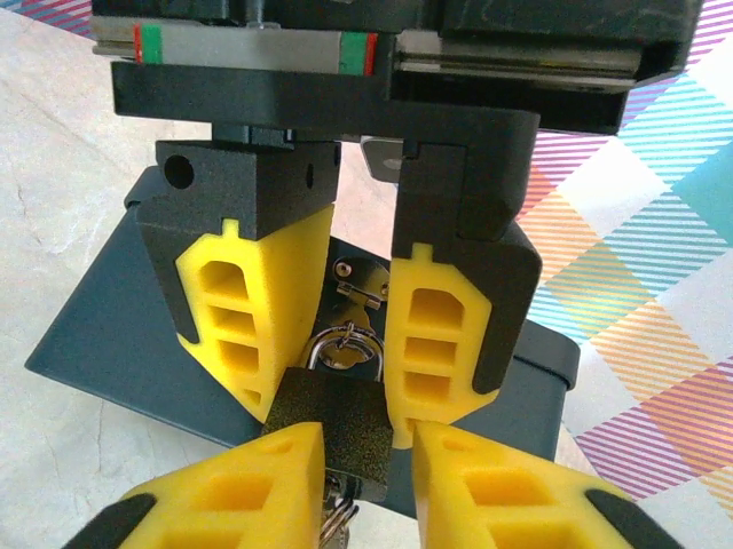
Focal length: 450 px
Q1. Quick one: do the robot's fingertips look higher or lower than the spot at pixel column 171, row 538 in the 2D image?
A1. Higher.

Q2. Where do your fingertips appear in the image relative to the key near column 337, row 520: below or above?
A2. Above.

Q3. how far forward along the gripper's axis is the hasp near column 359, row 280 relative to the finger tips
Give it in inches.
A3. Approx. 2.5 in.

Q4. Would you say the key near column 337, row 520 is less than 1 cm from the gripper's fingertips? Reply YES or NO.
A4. NO

